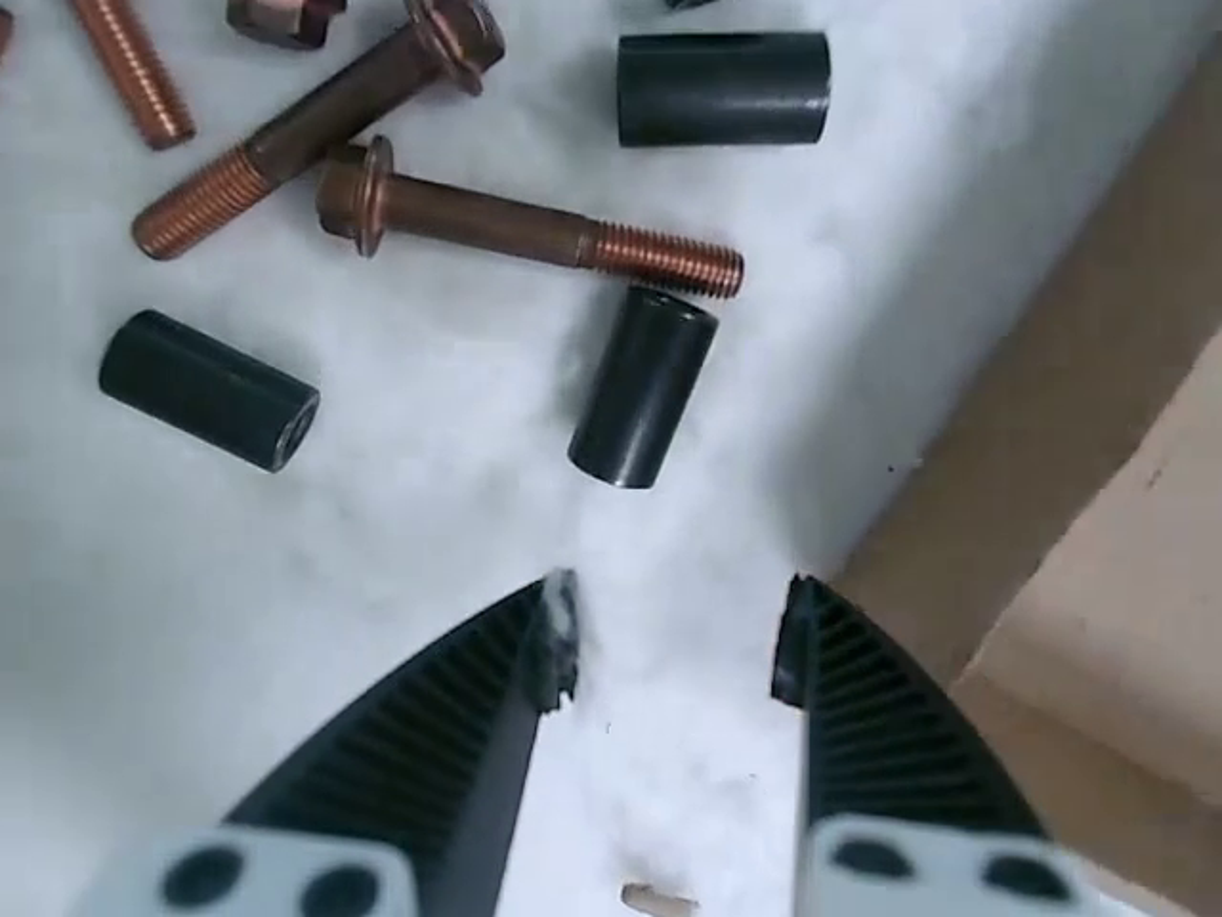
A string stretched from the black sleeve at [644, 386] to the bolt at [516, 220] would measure 0.036 m.
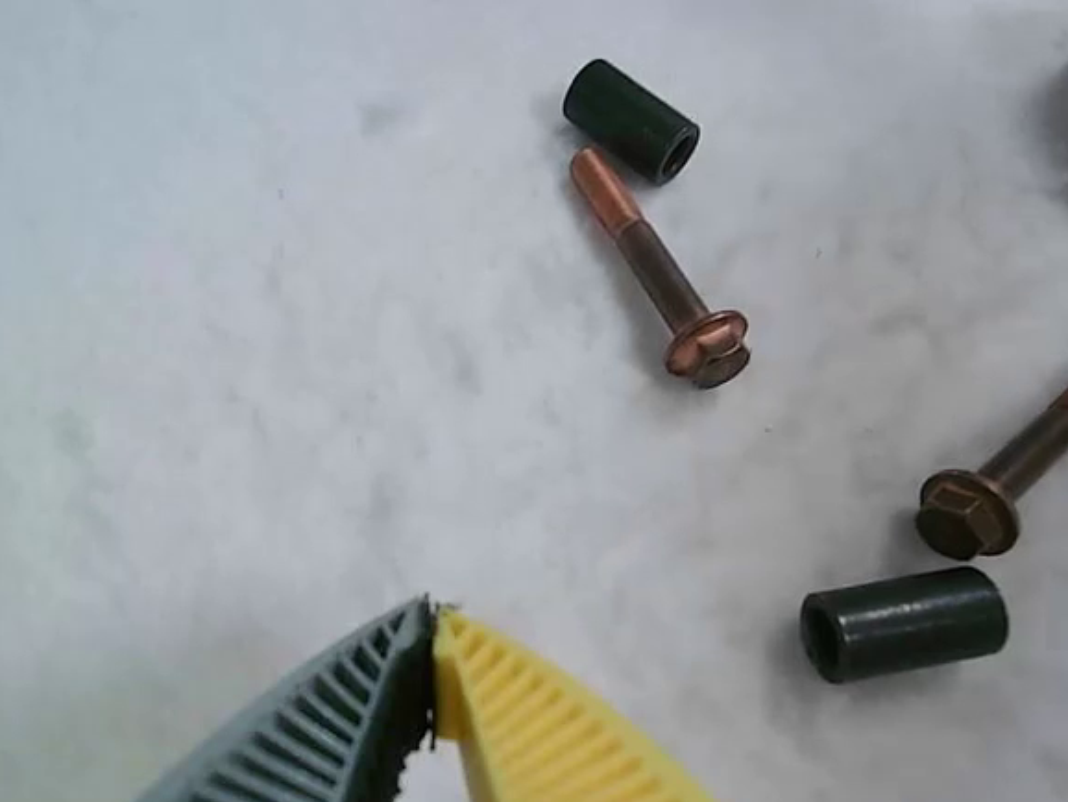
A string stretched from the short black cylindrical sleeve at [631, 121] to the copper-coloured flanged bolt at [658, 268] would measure 0.050 m.
